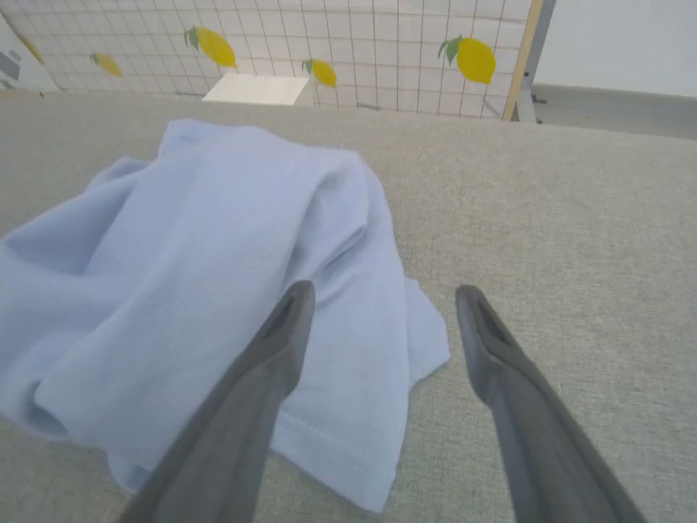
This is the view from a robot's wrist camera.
how much farther the spot at column 689, row 227 is than the spot at column 602, row 334 - 4.0 cm
the spot at column 589, row 168 depth from viewpoint - 26.6 cm
the spot at column 598, row 299 depth - 19.5 cm
viewer distance to the spot at column 658, row 177 - 25.6 cm
depth reading for the spot at column 469, row 51 - 64.4 cm
depth to the spot at column 311, row 34 - 70.2 cm
direct distance the spot at column 589, row 168–the spot at column 598, row 299 - 12.6 cm
